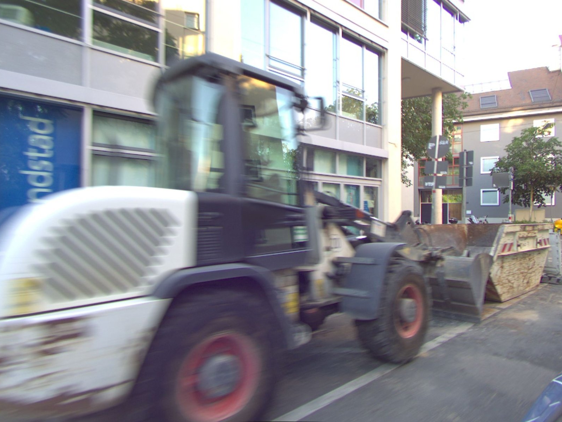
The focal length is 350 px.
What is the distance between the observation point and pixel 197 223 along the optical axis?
2.26 meters

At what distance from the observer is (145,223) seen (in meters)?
2.12

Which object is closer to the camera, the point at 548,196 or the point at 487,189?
the point at 548,196

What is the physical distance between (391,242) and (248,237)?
1.64 m

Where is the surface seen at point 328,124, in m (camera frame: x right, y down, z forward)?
(0.40, -0.70, 2.94)

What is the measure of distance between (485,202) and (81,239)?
36.6 m

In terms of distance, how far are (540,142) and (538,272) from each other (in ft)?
82.8

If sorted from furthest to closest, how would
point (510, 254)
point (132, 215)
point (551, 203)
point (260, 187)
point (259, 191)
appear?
point (551, 203), point (510, 254), point (260, 187), point (259, 191), point (132, 215)

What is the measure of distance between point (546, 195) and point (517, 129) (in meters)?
7.56

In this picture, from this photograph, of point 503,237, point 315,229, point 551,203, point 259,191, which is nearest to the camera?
point 259,191

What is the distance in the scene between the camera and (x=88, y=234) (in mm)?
1883

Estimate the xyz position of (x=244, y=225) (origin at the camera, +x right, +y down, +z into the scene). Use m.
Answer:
(-0.27, 0.10, 2.52)

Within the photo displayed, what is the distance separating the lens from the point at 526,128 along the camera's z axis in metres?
26.5

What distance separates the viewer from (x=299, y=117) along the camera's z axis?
3.09 m

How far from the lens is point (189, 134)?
277 centimetres

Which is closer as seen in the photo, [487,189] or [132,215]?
[132,215]

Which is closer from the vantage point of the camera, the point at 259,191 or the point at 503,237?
the point at 259,191

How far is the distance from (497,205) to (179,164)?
35.9m

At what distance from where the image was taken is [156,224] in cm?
209

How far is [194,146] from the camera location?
2.65 m

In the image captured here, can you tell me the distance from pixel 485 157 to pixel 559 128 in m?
5.87

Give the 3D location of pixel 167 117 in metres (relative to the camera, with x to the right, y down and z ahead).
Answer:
(-0.91, -0.72, 2.79)

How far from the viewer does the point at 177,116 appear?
3.17 m
